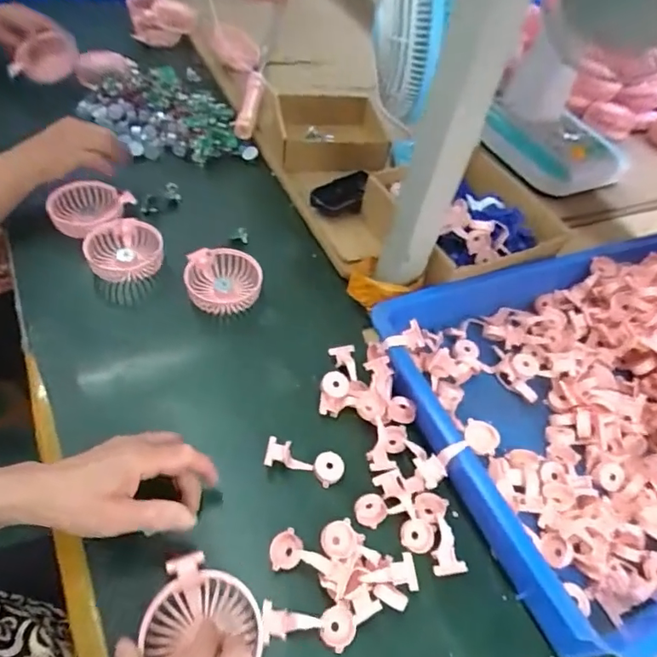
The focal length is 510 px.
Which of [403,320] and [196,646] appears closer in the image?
[196,646]

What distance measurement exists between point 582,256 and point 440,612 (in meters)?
0.459

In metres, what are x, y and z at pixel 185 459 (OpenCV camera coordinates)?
(-0.120, 0.110, 0.431)

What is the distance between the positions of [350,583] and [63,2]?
127.2cm

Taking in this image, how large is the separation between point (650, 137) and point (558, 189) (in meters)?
0.335

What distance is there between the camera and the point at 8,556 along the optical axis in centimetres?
59.3

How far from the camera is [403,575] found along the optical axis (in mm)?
440

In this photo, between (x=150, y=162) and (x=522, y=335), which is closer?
(x=522, y=335)

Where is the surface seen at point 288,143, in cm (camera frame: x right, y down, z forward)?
(-5.8, -27.4, 75.8)

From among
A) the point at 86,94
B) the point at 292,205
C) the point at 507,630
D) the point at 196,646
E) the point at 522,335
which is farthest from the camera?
the point at 86,94

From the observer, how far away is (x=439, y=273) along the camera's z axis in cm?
59.3

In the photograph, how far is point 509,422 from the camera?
564 millimetres

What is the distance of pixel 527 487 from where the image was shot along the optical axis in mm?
491

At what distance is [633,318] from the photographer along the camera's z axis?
58.5 centimetres

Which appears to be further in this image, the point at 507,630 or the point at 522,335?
the point at 522,335

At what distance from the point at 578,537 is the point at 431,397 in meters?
0.177

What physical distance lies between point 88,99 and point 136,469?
69.3cm

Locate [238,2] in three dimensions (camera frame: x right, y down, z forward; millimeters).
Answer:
(-204, -741, 1164)

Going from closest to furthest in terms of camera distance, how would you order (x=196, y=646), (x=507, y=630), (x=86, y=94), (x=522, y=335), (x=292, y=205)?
(x=196, y=646) < (x=507, y=630) < (x=522, y=335) < (x=292, y=205) < (x=86, y=94)

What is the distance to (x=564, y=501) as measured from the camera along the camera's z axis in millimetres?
485

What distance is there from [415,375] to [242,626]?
267 mm

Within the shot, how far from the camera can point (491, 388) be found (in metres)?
0.586

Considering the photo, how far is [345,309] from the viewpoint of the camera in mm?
637
